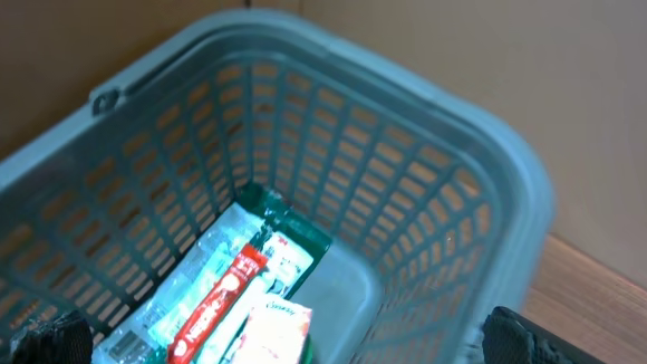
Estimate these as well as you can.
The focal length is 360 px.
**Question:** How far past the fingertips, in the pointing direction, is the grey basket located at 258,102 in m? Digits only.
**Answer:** 0.294

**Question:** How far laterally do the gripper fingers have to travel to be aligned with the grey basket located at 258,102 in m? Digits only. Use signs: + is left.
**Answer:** 0.037

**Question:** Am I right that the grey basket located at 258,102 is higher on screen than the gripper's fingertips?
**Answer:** yes

